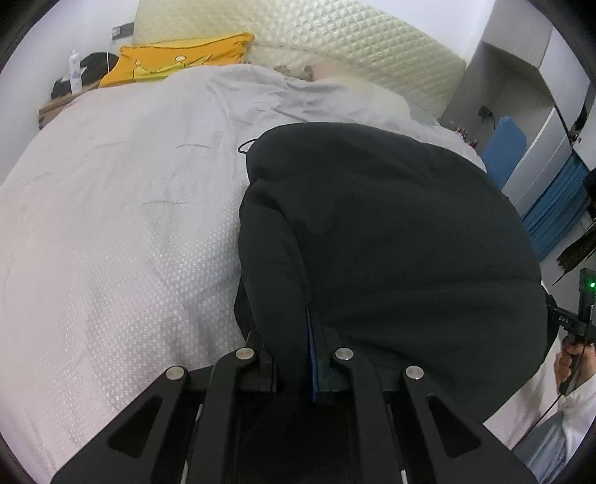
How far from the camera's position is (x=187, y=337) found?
176 mm

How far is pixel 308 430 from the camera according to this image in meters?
0.073

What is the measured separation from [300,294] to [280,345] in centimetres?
3.0

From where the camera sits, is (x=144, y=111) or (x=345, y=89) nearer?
(x=144, y=111)

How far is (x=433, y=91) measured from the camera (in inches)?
34.82

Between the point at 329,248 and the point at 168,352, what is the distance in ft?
0.521

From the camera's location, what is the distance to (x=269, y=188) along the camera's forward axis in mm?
166

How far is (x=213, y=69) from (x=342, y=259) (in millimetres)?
657

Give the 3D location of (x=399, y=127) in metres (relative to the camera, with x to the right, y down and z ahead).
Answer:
(0.339, -0.396, 0.602)

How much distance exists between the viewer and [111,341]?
0.151 meters

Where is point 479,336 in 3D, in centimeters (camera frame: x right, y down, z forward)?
(11.3, 5.2, 9.8)

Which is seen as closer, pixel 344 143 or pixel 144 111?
pixel 344 143

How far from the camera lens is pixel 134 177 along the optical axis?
0.280 metres

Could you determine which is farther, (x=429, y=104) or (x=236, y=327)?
(x=429, y=104)

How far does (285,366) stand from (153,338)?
149mm

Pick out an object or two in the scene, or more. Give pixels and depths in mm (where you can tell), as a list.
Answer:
- cream quilted headboard (335, 41)
- low wooden nightstand (56, 108)
- blue curtain (555, 209)
- yellow pillow (179, 60)
- white bottle (75, 71)
- wide bed (112, 231): 221 mm

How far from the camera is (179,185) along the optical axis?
0.945 feet

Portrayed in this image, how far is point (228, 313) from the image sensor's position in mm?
197
